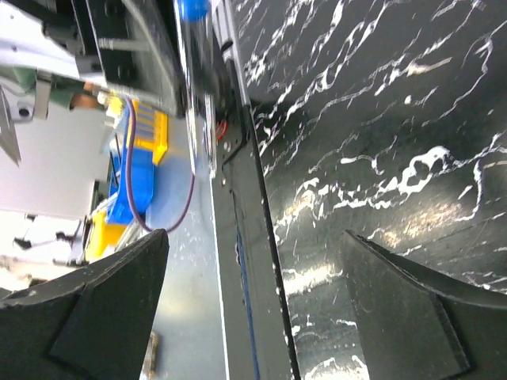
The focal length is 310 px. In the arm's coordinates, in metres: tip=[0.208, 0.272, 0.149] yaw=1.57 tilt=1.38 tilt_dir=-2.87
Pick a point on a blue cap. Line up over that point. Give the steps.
Blue cap: at (194, 15)
Going straight down, the gripper lands at: (410, 260)
Gap right in the image: about 0.028 m (measured parallel to the ground, though from here the point appears left of the landing spot)
Gap up in the image: about 0.082 m
Image right, in the arm's axes = (cos(yaw), sin(yaw)) = (cos(1.57), sin(1.57)) = (0.001, 1.000)
Image up, in the arm's axes = (-sin(yaw), cos(yaw)) = (-1.000, 0.001)
Move = gap right * image right + gap up * image up = 0.028 * (0.001, 1.000) + 0.082 * (-1.000, 0.001) = (-0.082, 0.028) m
Goal = tip + move = (0.208, 0.272) + (-0.082, 0.028) = (0.126, 0.300) m
Distance to move = sqrt((-0.082)^2 + 0.028^2) = 0.087 m
Lined up before the move (within 0.02 m)? 0.087 >= 0.02, so no
